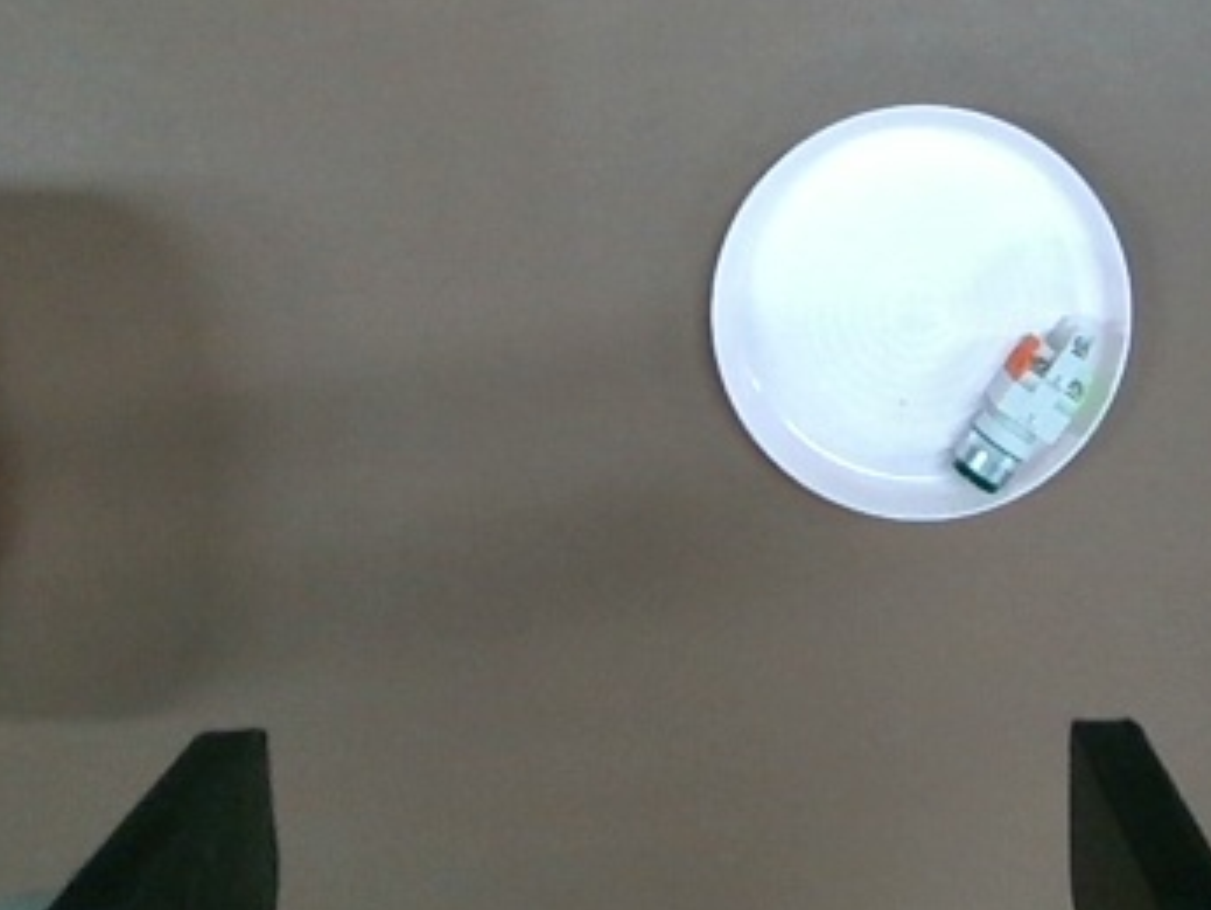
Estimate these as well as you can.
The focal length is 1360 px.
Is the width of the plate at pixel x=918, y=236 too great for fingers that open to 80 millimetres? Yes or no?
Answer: yes
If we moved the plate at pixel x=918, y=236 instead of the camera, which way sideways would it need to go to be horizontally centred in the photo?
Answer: left
